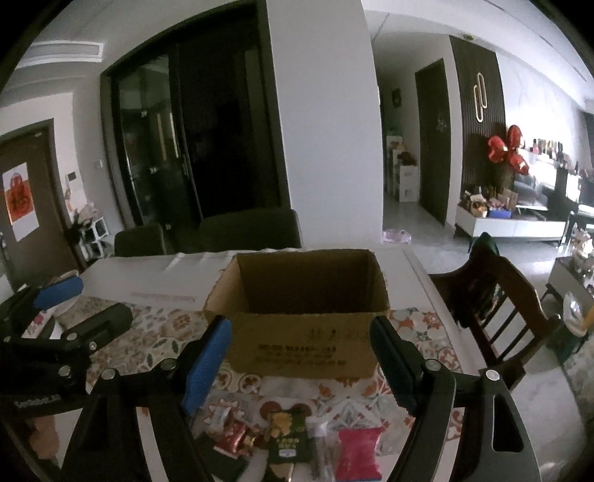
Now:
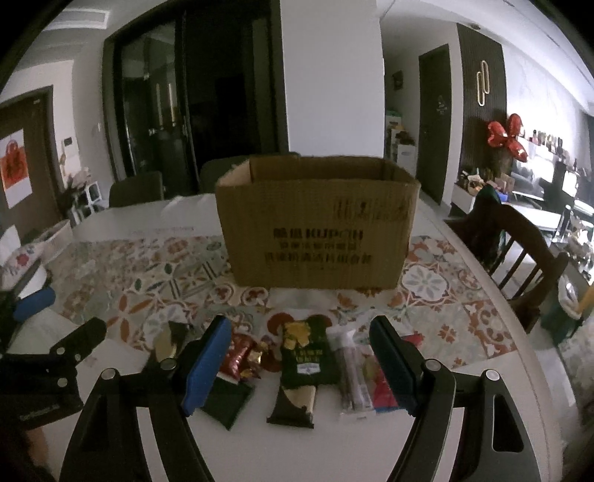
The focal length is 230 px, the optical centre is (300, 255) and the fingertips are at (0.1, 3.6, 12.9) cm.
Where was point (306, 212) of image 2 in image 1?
[283, 335]
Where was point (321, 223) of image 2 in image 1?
[298, 342]
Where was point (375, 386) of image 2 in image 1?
[338, 466]
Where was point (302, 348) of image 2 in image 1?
[284, 436]
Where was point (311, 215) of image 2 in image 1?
[289, 338]
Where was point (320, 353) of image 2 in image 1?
[297, 441]
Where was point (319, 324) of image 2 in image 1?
[299, 415]
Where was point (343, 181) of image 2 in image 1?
[314, 315]
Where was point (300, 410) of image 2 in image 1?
[281, 479]
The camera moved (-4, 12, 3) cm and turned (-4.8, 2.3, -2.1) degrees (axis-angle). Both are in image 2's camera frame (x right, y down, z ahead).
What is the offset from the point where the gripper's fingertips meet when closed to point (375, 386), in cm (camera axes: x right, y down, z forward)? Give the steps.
In image 1: (338, 466)
Lens distortion: significant, but it mostly cancels in the depth
With the camera's turn undone = (338, 466) rotated by (4.8, -2.3, 2.1) degrees = (319, 433)
Parallax in x = 319 - 375 = -56 px
Pixels from centre = 319 - 300 = 19 px
Depth = (focal length * move right - pixels from centre * move ahead) / parallax = (230 * (-4) - 19 * 3) / (-56) = (-920 - 57) / (-56) = -977 / (-56) = 17.4 cm
Right of the camera ≈ 6.7 cm
Down from the camera ≈ 11.8 cm
Offset = (right, down, depth) - fingertips = (6.7, 11.8, 17.4) - (0.1, 3.6, 12.9) = (6.6, 8.2, 4.5) cm
Between the fingers? no
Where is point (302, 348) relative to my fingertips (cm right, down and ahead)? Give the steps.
In image 1: (284, 436)
Lens distortion: too large to triangulate
Depth ≈ 21.3 cm
Right of the camera ≈ 0.2 cm
Down from the camera ≈ 9.1 cm
Offset = (right, down, depth) - fingertips = (0.2, 9.1, 21.3) - (0.1, 3.6, 12.9) = (0.1, 5.5, 8.4) cm
Between the fingers? no
